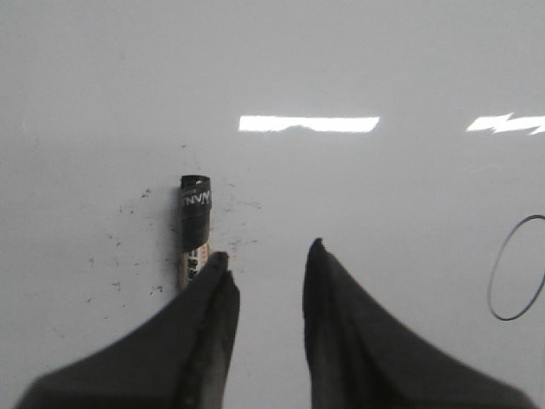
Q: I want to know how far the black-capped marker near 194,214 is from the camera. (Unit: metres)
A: 0.279 metres from the camera.
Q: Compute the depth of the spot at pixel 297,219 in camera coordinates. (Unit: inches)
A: About 12.6 inches.
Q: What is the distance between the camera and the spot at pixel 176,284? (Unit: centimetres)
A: Roughly 31.0 centimetres from the viewpoint.
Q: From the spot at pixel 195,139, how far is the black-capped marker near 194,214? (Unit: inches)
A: roughly 2.3 inches
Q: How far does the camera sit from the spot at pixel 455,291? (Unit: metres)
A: The camera is 0.346 metres from the spot at pixel 455,291.
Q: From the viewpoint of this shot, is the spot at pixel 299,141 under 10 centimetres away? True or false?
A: false
